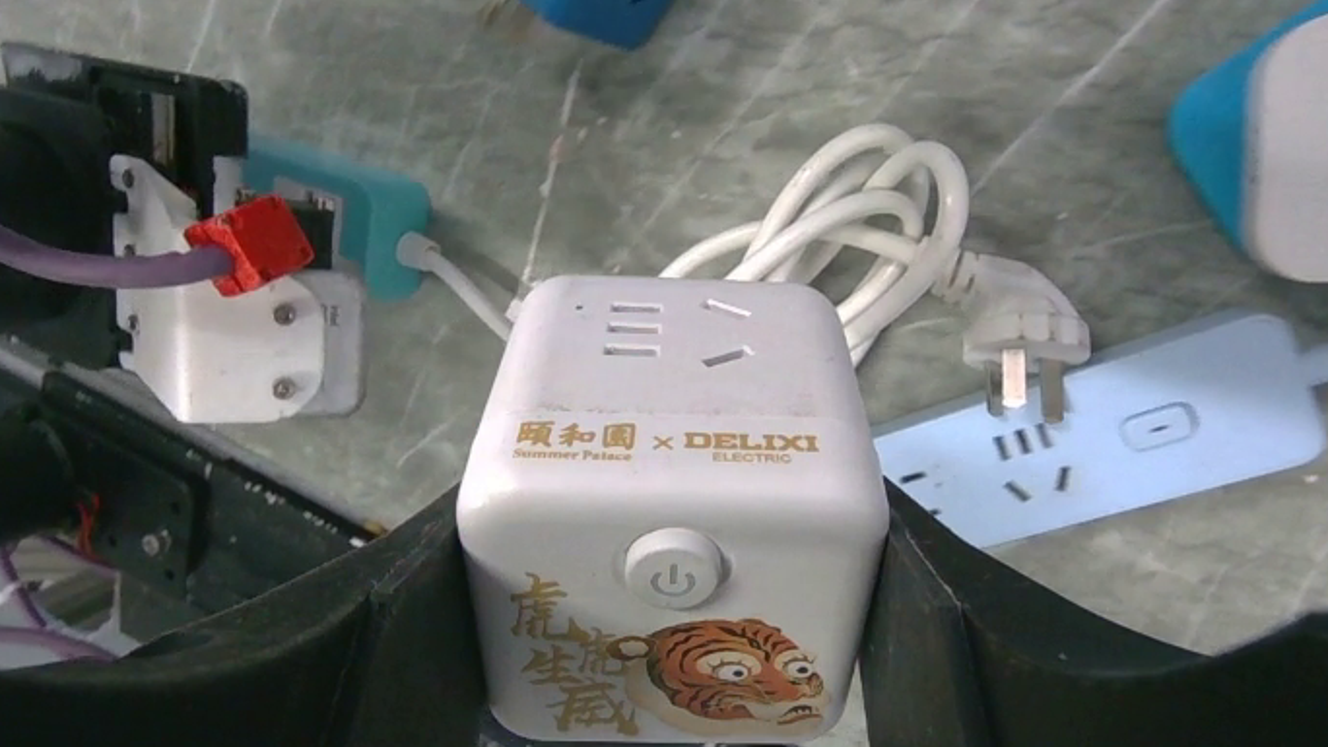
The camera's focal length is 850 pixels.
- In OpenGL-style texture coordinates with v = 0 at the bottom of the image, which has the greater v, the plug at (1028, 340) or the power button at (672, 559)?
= the plug
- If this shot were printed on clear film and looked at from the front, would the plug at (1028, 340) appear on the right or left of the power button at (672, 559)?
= right
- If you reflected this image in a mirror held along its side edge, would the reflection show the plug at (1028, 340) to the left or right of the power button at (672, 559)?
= left
